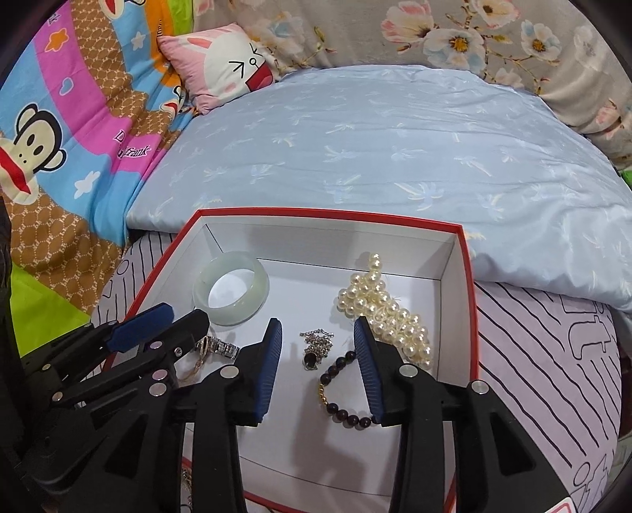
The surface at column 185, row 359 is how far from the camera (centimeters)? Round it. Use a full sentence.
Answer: In camera coordinates, the surface at column 185, row 359 has a depth of 18 centimeters.
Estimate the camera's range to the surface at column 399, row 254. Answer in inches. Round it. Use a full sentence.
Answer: The surface at column 399, row 254 lies at roughly 7 inches from the camera.
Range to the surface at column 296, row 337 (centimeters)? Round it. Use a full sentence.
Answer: From where the picture was taken, the surface at column 296, row 337 is about 19 centimeters away.
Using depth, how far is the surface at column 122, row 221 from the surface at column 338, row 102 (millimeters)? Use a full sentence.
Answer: The real-world distance between the surface at column 122, row 221 and the surface at column 338, row 102 is approximately 469 millimeters.
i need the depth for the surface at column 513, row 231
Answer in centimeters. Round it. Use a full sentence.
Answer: The surface at column 513, row 231 is at a depth of 17 centimeters.
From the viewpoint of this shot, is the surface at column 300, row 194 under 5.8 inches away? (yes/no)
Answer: no
